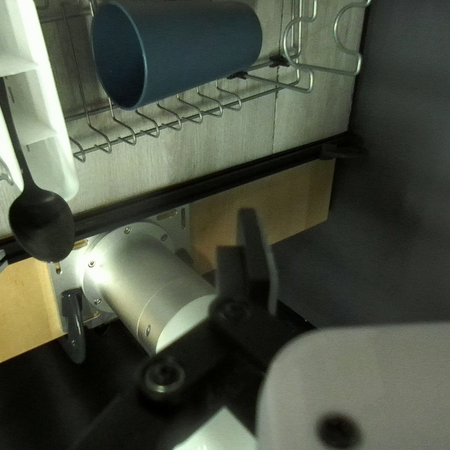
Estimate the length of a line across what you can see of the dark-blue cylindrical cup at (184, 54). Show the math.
Physical size ≈ 15.7 cm
Opposite edges: (93, 54), (258, 54)
Size in pixels = 258 - 93 = 165 px
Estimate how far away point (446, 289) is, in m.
0.679
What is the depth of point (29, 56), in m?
0.316
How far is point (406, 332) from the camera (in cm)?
8.3
